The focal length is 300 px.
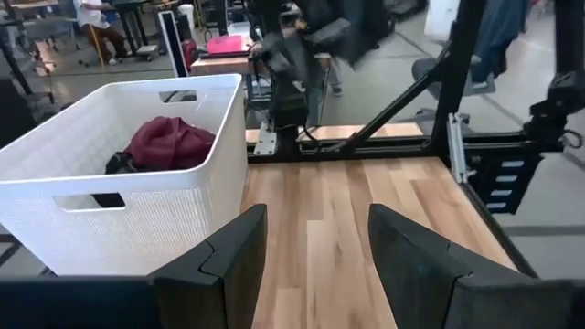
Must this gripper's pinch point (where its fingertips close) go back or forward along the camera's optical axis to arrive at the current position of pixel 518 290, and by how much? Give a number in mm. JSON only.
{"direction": "back", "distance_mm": 64}

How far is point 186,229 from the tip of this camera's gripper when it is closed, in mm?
319

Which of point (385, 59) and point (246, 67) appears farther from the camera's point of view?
point (385, 59)

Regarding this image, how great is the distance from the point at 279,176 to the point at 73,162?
1.279ft

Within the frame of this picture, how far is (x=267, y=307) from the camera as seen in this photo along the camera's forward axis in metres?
0.419

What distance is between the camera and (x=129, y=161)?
1.796ft

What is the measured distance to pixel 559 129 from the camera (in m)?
0.660

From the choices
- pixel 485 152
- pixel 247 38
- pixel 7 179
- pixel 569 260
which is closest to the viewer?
pixel 7 179

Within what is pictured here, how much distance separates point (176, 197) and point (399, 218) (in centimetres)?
30.9

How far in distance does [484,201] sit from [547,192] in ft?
5.117

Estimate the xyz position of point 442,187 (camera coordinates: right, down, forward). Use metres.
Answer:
(0.308, 0.043, 0.612)

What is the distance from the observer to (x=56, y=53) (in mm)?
4342

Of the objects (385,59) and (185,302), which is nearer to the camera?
(185,302)

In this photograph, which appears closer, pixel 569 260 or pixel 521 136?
pixel 521 136

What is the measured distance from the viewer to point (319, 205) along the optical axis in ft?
1.950

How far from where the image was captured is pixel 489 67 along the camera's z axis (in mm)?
2028

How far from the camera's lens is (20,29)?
3561mm

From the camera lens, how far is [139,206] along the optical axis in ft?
1.162

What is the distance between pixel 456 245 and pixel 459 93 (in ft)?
2.134

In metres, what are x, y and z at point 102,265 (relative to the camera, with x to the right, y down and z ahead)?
(-0.277, 0.142, 0.424)

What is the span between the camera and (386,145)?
740 millimetres

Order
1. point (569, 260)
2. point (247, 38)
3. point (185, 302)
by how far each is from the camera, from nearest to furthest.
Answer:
point (185, 302)
point (569, 260)
point (247, 38)

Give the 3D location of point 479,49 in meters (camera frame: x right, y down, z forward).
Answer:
(1.258, -0.800, 1.995)

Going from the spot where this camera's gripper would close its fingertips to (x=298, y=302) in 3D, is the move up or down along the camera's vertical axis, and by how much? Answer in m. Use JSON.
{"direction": "down", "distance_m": 0.174}

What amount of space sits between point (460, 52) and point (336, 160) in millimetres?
339

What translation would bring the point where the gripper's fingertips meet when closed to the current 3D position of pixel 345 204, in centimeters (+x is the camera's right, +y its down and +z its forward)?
(9.0, 5.5, 48.2)

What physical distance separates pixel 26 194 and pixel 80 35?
5.598 m
